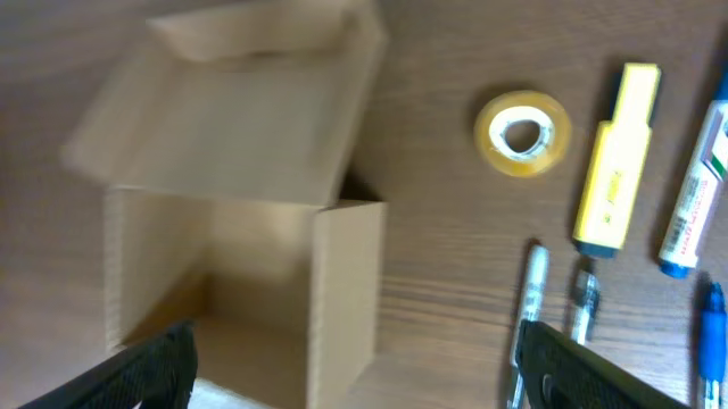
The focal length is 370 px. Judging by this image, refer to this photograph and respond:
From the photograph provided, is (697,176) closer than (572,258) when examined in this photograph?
Yes

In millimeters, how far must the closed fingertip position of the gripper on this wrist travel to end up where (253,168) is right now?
173

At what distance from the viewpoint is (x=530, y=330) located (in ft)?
0.294

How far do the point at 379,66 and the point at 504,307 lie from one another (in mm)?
207

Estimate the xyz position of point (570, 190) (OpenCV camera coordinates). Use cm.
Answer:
(14.0, -0.9, 24.5)

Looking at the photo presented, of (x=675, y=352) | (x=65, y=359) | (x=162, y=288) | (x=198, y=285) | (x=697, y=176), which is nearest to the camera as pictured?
(x=697, y=176)

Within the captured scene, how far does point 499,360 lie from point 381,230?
5.18 inches

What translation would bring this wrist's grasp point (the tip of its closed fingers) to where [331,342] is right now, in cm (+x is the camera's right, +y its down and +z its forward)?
(-1.8, 5.4, 13.9)

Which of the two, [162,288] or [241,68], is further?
[162,288]

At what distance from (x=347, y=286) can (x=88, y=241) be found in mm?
400

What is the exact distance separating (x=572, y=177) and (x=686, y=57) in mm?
91

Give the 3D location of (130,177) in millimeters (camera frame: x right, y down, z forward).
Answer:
(-175, -19, 278)

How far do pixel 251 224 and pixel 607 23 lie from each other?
0.319 meters

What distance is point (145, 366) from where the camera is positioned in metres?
0.072

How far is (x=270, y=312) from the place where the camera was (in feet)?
1.162

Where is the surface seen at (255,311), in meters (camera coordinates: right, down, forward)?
(-0.103, 0.107, 0.361)

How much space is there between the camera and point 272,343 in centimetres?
32.6

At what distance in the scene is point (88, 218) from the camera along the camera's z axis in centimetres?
46.3

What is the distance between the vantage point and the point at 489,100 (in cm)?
26.2

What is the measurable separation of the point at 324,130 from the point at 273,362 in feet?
0.618

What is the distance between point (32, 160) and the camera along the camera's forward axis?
509 millimetres

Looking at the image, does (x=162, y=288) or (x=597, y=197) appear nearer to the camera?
(x=597, y=197)

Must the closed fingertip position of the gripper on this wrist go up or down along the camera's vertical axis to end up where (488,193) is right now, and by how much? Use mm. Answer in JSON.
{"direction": "up", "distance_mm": 42}

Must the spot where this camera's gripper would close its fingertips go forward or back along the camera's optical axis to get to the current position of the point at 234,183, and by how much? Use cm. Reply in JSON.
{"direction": "forward", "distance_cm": 14.5}

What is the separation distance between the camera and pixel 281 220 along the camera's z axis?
13.45 inches

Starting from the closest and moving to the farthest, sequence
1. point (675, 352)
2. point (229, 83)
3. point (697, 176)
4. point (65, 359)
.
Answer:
point (697, 176)
point (675, 352)
point (229, 83)
point (65, 359)

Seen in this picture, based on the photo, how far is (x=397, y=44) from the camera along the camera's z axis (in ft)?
0.938
